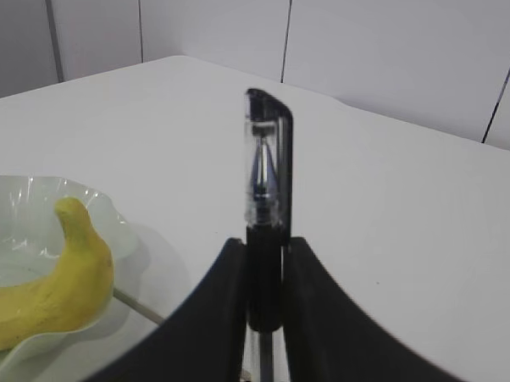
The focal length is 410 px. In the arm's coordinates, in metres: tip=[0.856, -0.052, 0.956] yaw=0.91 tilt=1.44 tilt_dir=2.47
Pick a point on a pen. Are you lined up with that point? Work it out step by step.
Pen: at (266, 229)
Spot straight below the gripper: (262, 249)
Error right in the picture: about -0.001 m
Error up in the picture: about -0.005 m (as if seen from straight overhead; perspective puts the point's pixel above the landing spot)
Picture right, in the arm's axes = (cos(yaw), sin(yaw)) = (cos(0.91), sin(0.91)) = (0.614, 0.790)
Picture up, in the arm's axes = (-sin(yaw), cos(yaw)) = (-0.790, 0.614)
Move = error right * picture right + error up * picture up = -0.001 * (0.614, 0.790) + (-0.005) * (-0.790, 0.614) = (0.003, -0.004) m
Target = tip + move = (0.856, -0.052) + (0.003, -0.004) = (0.859, -0.056) m
Distance to move = sqrt(0.003^2 + (-0.004)^2) = 0.005 m
Lined up (within 0.02 m)? 0.005 < 0.02, so yes
